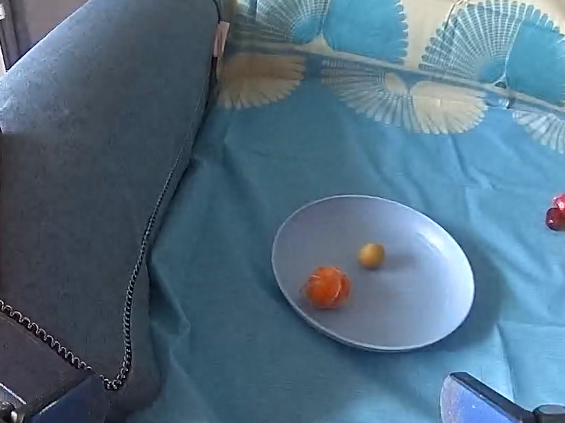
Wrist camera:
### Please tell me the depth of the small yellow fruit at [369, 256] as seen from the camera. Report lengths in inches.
20.1

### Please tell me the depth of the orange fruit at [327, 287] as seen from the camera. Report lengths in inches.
17.9

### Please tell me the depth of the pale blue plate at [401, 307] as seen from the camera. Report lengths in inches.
18.9

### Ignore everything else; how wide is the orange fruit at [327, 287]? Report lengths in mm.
40

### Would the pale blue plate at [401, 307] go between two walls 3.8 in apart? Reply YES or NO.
NO

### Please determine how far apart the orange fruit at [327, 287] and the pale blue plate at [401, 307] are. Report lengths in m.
0.079

